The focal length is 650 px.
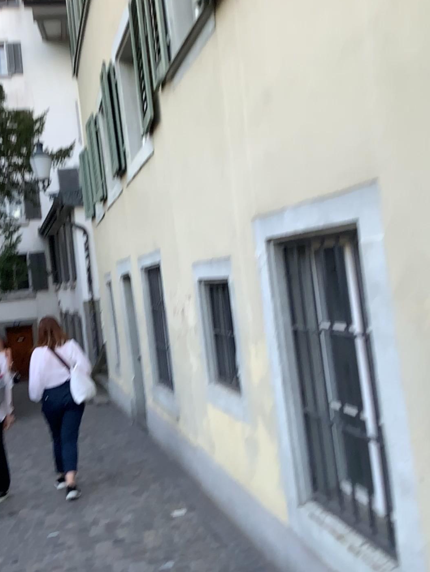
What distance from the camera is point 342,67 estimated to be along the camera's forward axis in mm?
2292

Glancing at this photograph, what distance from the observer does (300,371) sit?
3.35m

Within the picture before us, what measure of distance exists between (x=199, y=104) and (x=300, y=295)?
63.7 inches

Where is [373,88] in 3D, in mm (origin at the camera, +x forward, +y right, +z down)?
(2115, 519, -648)

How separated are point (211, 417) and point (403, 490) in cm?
273

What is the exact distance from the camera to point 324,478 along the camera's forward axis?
3.17 m

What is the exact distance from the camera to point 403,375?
2.16 metres

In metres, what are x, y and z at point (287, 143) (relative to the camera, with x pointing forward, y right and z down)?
(2.86, 0.32, -0.63)

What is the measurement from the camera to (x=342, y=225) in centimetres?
277

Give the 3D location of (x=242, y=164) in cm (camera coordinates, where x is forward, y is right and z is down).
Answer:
(349, 15, -66)

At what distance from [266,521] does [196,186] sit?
223cm

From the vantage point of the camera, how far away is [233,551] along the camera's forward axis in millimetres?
4015

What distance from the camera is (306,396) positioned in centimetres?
332

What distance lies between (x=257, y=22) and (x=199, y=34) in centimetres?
105

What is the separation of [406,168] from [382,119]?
0.68 feet

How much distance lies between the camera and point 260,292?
348 cm

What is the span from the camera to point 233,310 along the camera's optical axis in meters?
4.00
